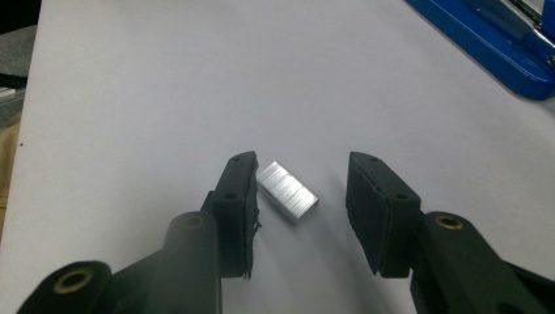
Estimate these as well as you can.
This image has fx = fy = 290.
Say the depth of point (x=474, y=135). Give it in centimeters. Roughly 12.6 centimeters.
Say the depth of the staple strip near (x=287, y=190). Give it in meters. Roughly 0.114 meters.
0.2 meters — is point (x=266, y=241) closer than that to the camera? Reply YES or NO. YES.
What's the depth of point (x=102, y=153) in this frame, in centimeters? Roughly 13.5 centimeters.
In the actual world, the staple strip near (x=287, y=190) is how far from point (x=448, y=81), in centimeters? Roughly 10.2 centimeters.
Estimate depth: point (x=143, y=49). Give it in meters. Roughly 0.174 meters.
